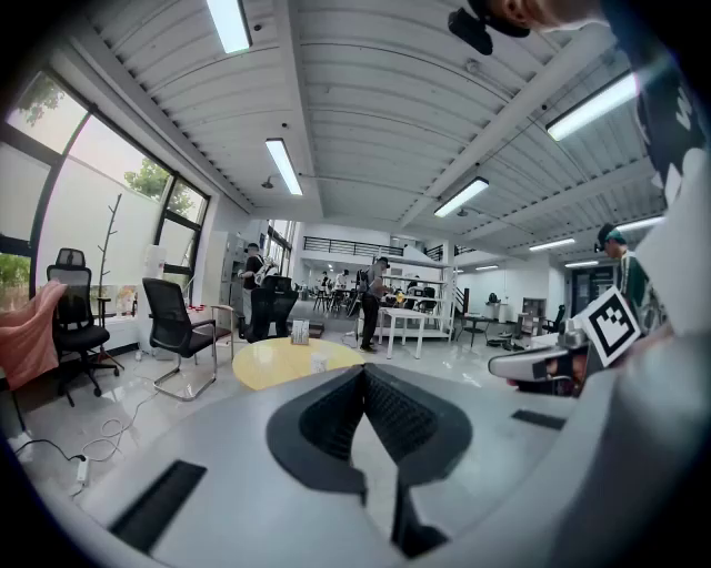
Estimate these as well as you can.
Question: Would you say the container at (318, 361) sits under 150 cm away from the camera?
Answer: Yes

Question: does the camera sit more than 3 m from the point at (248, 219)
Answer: Yes

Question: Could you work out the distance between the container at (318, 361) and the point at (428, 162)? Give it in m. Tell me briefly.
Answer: distance from the container at (318, 361) to the point at (428, 162) is roughly 2.695 m

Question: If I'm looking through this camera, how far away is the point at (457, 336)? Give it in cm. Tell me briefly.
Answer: Relative to the camera, the point at (457, 336) sits at a depth of 407.6 cm.

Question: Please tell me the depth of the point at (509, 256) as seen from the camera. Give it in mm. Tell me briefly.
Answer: Relative to the camera, the point at (509, 256) sits at a depth of 4382 mm.

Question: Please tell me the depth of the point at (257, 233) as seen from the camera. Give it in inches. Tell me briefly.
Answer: The distance between the lens and the point at (257, 233) is 171.2 in.

